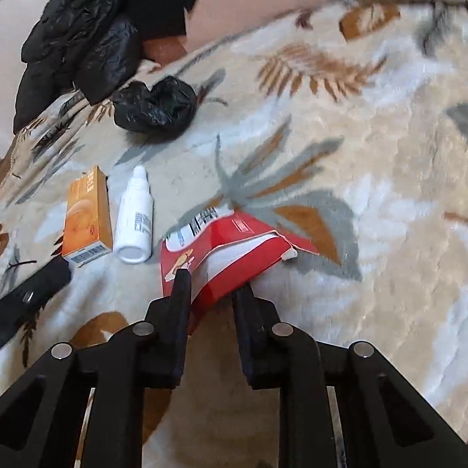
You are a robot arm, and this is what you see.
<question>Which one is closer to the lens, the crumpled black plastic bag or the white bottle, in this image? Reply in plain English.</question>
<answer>Of the white bottle and the crumpled black plastic bag, the one nearer the lens is the white bottle.</answer>
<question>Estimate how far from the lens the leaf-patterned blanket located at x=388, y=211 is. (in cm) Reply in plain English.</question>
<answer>From the viewpoint of this photo, the leaf-patterned blanket is 13.6 centimetres away.</answer>
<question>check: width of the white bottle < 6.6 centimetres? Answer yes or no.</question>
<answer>Yes</answer>
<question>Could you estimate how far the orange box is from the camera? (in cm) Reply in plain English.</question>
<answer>From where the picture was taken, the orange box is about 23.2 centimetres away.</answer>
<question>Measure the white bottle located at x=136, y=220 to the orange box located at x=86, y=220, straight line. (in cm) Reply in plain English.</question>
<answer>The vector from the white bottle to the orange box has a length of 6.2 centimetres.</answer>
